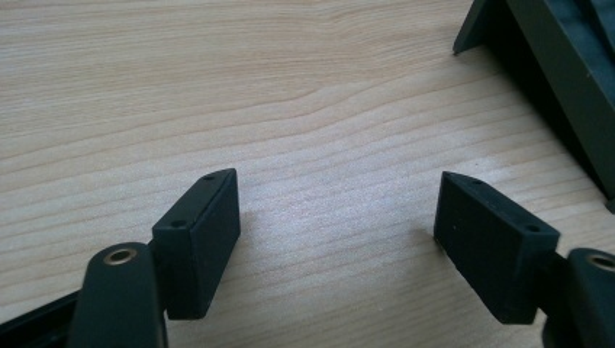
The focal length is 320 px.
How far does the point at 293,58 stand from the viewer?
15.0 centimetres

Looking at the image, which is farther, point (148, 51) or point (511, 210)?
point (148, 51)

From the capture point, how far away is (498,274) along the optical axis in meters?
0.067

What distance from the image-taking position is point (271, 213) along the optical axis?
113 mm

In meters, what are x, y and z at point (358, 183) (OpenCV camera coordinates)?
(0.019, 0.003, 0.120)

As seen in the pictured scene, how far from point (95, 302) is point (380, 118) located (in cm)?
11.6

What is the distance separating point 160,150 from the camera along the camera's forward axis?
12.4 cm

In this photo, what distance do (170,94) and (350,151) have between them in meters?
0.082

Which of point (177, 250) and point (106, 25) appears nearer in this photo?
point (177, 250)

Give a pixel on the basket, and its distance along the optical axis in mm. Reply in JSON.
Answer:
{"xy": [557, 79], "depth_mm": 118}

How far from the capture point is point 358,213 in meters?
0.114

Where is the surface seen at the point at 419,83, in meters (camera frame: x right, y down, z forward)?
(0.052, -0.042, 0.145)

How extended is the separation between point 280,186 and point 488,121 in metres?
0.094

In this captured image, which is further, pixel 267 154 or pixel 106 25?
pixel 106 25

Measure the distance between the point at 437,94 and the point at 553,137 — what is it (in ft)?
0.167

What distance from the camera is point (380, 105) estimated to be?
0.454 feet

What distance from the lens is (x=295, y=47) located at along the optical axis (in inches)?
6.08

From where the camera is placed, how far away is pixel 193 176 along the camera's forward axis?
11.9 centimetres
